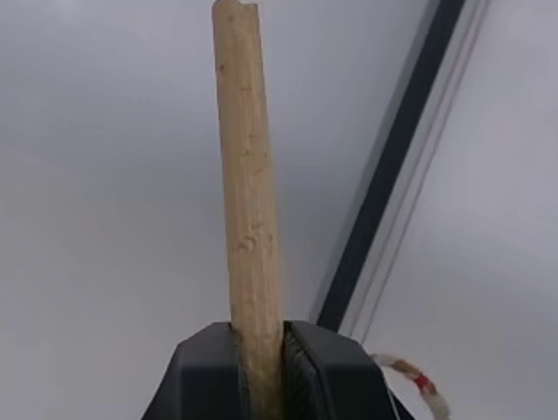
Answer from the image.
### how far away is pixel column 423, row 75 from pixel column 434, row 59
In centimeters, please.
Roughly 1.8 cm.

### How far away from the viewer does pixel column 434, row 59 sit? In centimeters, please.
Pixel column 434, row 59 sits about 74.0 cm away.

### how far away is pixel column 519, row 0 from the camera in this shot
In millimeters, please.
Depth: 762 mm.

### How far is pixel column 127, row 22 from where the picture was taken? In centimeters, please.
56.6 cm.

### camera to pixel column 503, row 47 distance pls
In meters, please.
About 0.767 m from the camera.

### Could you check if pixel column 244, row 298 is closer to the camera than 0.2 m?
yes

